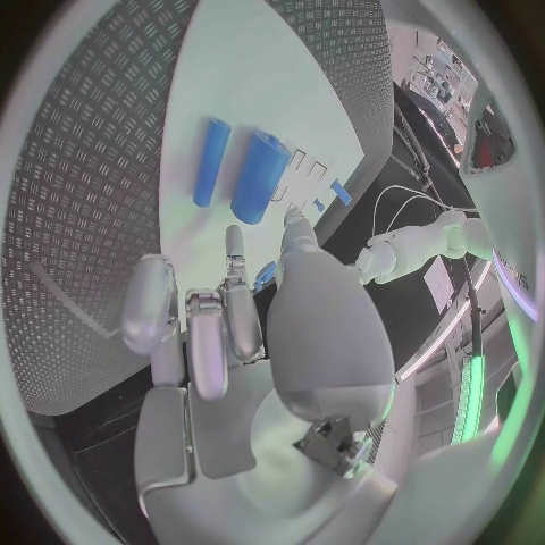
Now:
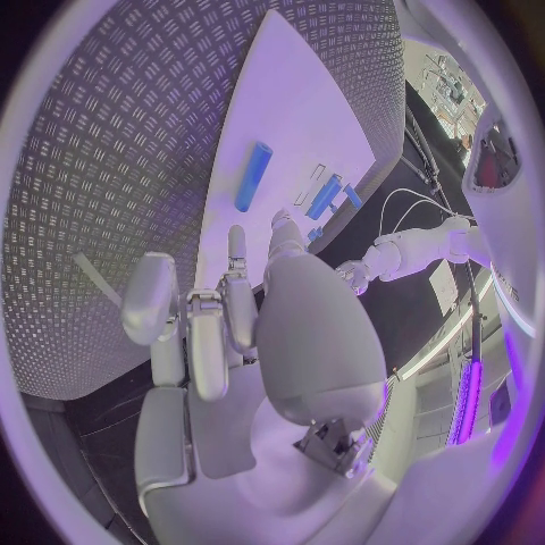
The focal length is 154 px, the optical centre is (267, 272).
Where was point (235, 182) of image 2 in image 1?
[196, 176]
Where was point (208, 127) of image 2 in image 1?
[156, 114]
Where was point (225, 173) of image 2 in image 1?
[182, 165]
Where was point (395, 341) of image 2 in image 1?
[392, 341]
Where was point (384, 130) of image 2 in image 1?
[372, 120]
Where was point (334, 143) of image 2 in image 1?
[316, 131]
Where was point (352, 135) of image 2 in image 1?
[337, 123]
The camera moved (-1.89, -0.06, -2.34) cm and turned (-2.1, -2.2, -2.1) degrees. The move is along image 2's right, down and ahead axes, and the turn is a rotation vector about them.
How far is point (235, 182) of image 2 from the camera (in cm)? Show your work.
Match in image 1: (196, 176)
Lens distortion: too large to triangulate
Estimated depth ≈ 12.0 cm
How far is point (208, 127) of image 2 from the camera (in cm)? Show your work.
Match in image 1: (156, 114)
Lens distortion: too large to triangulate
Estimated depth ≈ 7.7 cm
